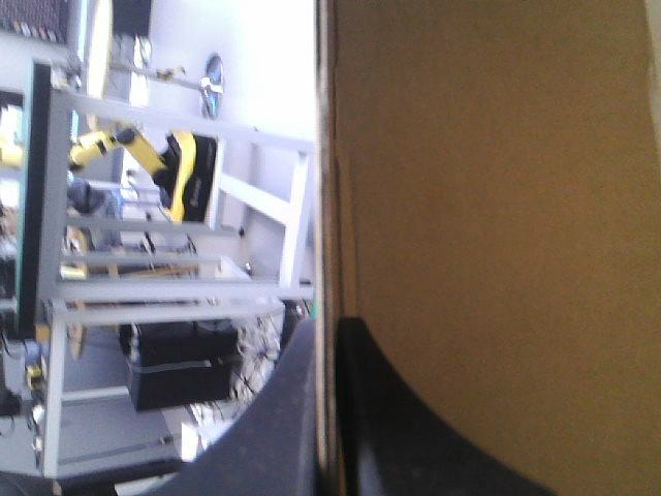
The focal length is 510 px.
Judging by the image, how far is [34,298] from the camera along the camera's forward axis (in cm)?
160.9

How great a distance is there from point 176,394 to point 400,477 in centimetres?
236.1

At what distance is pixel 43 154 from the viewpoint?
1.536 metres

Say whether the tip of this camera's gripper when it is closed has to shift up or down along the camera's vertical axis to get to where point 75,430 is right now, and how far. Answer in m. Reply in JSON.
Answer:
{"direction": "down", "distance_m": 1.286}

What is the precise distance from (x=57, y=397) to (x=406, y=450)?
197.7 cm

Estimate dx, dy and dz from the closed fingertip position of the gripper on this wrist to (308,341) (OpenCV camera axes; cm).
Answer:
(-0.5, -0.7, -1.7)

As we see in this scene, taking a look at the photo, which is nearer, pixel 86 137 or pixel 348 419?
pixel 348 419

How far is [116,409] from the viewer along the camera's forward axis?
339.0 cm

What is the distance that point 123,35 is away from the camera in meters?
5.229

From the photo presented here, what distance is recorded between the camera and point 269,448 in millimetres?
69

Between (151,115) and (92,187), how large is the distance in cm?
295.6

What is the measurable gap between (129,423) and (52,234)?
89.06 inches

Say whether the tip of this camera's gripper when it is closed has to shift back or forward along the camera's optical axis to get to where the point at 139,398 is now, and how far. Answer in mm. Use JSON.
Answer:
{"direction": "forward", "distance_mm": 2006}

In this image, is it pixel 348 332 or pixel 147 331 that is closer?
pixel 348 332

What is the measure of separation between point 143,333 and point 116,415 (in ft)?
5.402

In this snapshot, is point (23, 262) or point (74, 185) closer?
point (23, 262)

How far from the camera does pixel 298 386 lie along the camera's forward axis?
0.086 metres

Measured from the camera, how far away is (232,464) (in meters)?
0.065

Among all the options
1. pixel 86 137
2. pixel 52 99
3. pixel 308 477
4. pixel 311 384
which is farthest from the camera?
pixel 86 137

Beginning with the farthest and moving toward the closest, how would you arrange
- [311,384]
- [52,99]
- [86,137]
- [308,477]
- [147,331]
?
[86,137] → [147,331] → [52,99] → [311,384] → [308,477]

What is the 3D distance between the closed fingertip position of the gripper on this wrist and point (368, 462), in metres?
0.055

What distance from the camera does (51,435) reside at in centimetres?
170.7

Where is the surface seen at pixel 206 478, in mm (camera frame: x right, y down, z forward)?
(-14, 31, 62)

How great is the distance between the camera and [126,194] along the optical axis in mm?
4449

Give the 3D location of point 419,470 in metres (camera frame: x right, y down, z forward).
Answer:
(0.011, 0.030, 0.062)

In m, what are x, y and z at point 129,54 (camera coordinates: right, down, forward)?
(-2.034, -1.743, 5.326)

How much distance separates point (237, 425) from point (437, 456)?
0.029 metres
